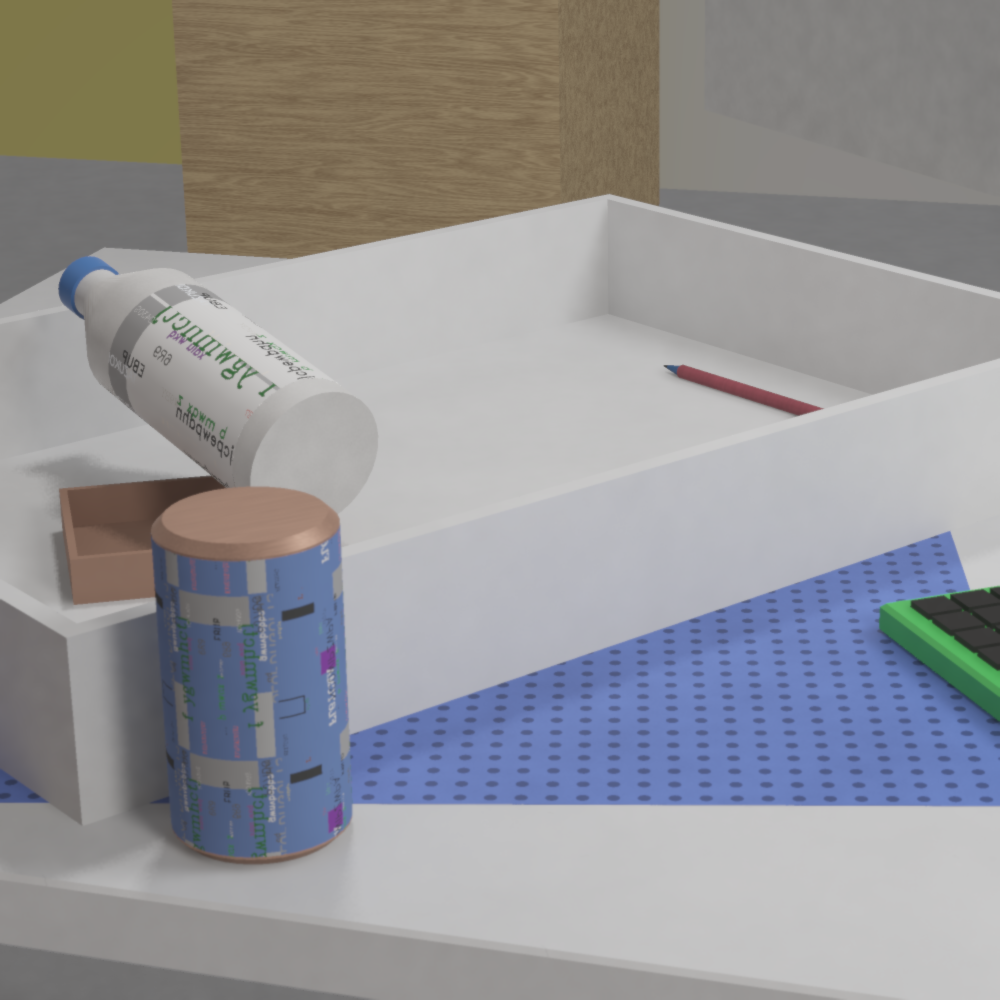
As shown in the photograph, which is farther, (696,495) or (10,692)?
(696,495)

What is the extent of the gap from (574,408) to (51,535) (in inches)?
12.38

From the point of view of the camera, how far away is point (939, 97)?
565.3 centimetres

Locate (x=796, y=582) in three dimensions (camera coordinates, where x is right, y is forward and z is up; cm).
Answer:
(13.4, 114.8, -3.7)

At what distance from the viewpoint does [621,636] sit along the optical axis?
1086 mm

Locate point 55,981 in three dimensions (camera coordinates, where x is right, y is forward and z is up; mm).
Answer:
(-433, 2482, -470)

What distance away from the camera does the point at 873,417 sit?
1152 millimetres

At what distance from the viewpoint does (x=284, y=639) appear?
2.867 feet

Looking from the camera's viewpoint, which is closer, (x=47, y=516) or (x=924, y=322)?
(x=47, y=516)

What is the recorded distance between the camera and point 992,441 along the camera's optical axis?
1209mm

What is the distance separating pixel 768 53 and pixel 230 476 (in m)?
5.242

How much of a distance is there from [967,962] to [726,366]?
0.666 meters

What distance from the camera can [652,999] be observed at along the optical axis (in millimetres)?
836

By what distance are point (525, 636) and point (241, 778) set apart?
0.642ft

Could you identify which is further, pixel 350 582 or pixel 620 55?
pixel 620 55

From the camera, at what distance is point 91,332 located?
1220 millimetres

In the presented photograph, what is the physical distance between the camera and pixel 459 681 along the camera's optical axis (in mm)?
1034
